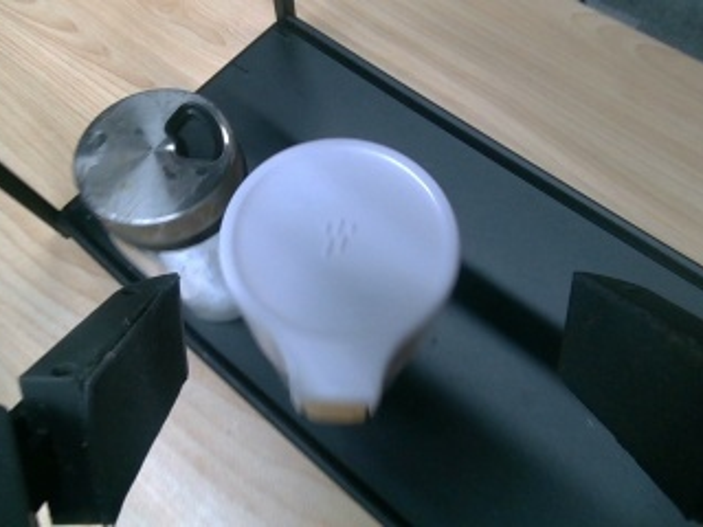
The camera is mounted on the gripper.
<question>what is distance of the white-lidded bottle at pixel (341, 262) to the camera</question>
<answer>Somewhere near 0.116 meters.</answer>
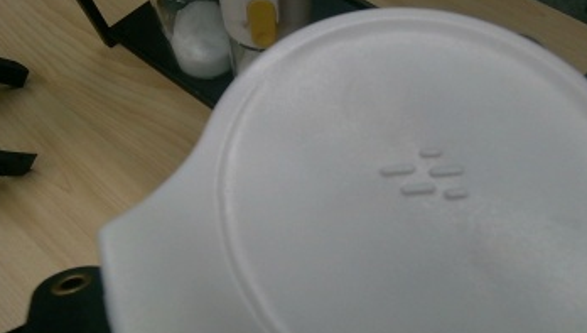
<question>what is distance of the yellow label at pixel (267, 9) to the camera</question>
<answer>Somewhere near 0.204 meters.</answer>
